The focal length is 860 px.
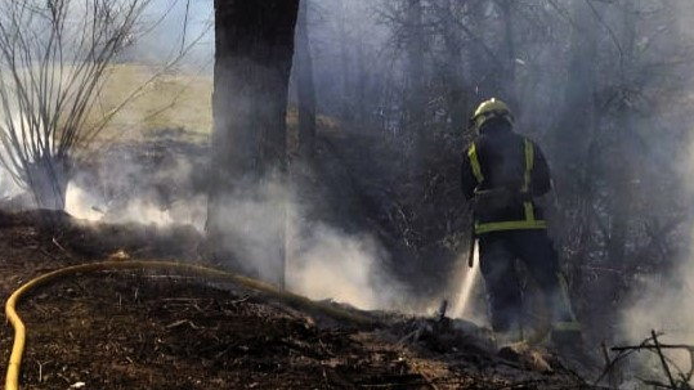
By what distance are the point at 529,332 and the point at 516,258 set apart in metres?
0.62

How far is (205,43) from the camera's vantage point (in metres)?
11.7

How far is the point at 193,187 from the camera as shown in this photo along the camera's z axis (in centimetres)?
1331

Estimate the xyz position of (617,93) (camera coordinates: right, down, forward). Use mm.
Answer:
(3797, -1427, 11785)

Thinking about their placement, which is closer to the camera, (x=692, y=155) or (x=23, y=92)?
(x=23, y=92)

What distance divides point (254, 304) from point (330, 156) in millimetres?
10285

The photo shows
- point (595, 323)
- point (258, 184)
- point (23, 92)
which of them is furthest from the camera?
point (595, 323)

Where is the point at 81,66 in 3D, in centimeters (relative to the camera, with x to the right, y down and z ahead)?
(-247, -121, 821)

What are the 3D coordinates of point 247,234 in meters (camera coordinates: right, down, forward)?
(-0.70, 0.28, 6.24)

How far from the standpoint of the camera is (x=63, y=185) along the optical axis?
8.67 m

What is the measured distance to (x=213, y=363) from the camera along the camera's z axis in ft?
14.0

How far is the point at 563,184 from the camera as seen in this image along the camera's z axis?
11.8 meters

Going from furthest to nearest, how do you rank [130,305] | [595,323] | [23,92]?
1. [595,323]
2. [23,92]
3. [130,305]

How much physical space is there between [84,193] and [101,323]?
7.98 meters

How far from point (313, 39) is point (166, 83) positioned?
236 inches

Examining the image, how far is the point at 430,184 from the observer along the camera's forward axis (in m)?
12.6

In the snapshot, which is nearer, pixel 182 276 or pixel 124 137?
pixel 182 276

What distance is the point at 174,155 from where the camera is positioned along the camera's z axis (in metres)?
14.9

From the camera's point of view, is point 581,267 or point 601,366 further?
point 581,267

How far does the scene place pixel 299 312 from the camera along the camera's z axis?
5.31 metres

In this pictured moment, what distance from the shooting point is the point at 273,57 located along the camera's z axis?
610 centimetres

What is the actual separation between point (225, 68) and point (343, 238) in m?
6.95

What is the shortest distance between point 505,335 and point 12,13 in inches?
209
